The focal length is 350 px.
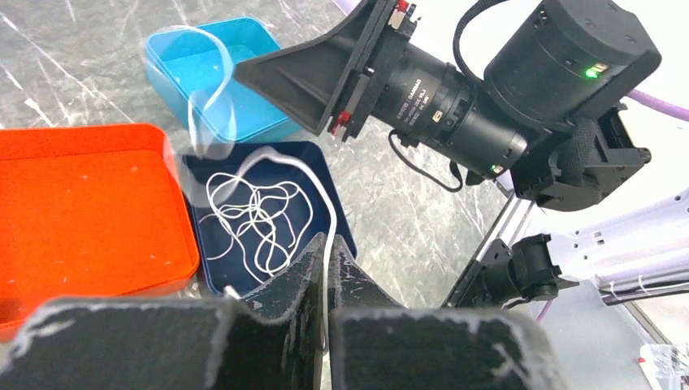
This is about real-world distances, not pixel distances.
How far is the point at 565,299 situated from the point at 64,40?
93.4 cm

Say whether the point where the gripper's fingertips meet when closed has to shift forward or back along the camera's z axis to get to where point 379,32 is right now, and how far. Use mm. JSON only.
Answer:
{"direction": "forward", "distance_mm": 53}

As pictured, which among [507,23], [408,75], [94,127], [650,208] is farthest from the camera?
[507,23]

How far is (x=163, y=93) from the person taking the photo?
472mm

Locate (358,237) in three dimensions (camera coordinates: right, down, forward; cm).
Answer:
(2.3, 6.1, 53.0)

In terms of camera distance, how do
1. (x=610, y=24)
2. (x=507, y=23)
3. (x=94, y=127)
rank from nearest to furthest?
(x=610, y=24) → (x=94, y=127) → (x=507, y=23)

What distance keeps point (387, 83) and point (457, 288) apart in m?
0.442

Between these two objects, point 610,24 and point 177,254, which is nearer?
point 610,24

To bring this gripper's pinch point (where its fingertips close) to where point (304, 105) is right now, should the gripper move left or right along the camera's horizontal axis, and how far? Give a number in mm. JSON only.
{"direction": "left", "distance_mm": 22}

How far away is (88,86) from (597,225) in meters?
0.673

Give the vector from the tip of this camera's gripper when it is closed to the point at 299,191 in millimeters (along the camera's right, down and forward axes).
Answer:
(-58, -26, 361)

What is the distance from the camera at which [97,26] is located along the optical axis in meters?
0.482

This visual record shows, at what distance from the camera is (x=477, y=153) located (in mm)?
240

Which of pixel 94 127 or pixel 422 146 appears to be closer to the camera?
pixel 94 127

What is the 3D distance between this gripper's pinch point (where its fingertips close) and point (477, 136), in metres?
0.139

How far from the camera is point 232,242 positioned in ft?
1.401

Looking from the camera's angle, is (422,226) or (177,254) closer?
(177,254)

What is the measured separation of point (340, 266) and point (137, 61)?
527 mm

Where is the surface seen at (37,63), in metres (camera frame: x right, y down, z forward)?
(-0.374, -0.163, 0.424)

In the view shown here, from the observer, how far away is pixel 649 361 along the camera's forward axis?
0.727 meters

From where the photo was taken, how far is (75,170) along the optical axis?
15.32 inches

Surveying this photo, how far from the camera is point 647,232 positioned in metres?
0.394

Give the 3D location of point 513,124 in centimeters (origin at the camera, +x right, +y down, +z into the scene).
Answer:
(11.3, -4.8, 23.2)

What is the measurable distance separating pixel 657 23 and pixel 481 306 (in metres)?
0.508

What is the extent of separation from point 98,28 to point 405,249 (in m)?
0.549

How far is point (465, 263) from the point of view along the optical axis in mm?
610

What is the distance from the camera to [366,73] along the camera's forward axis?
8.70 inches
